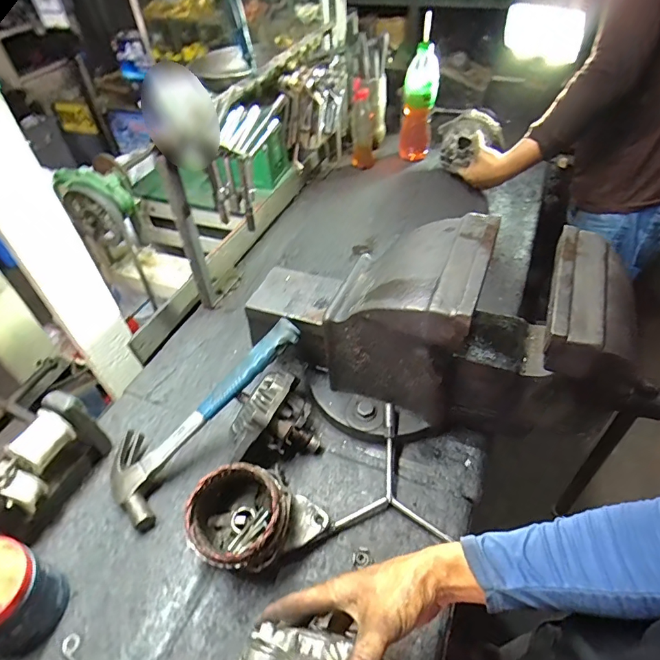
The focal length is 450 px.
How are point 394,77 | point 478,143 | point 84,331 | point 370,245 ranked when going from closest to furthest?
point 84,331
point 370,245
point 478,143
point 394,77

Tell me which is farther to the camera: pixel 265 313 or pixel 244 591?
pixel 265 313

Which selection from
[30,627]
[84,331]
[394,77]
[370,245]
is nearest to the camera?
[30,627]

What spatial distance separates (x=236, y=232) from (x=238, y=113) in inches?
11.95

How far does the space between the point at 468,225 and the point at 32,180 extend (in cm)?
65.6

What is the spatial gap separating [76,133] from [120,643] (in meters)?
2.108

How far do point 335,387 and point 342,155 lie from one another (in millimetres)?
898

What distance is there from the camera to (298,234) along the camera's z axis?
3.663 feet

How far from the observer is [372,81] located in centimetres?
133.3

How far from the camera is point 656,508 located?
1.156ft

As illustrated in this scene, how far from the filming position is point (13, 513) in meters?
0.572

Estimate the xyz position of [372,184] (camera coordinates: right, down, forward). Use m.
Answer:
(0.123, -0.408, 1.297)

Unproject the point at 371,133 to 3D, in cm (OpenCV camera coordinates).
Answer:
(12.2, -56.5, 133.4)

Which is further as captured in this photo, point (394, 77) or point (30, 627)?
point (394, 77)

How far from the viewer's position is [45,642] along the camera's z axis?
20.11 inches

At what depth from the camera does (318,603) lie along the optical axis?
1.297ft

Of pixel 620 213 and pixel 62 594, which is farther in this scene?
pixel 620 213

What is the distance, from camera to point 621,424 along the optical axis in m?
0.593

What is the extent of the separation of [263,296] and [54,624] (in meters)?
0.489

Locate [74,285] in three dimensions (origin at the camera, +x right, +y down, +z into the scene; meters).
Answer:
(-0.458, -0.079, 0.831)

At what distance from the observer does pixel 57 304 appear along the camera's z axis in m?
0.799

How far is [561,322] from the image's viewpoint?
17.38 inches

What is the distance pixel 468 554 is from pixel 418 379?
25.7cm
